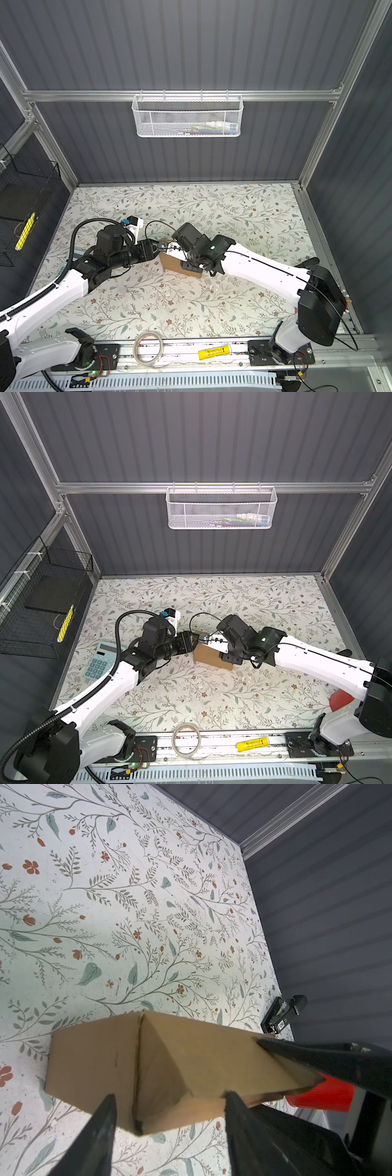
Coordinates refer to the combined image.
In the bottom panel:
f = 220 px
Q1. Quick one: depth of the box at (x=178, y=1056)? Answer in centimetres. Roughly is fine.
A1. 9

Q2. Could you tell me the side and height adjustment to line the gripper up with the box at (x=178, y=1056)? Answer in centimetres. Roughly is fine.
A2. 0 right / 2 up

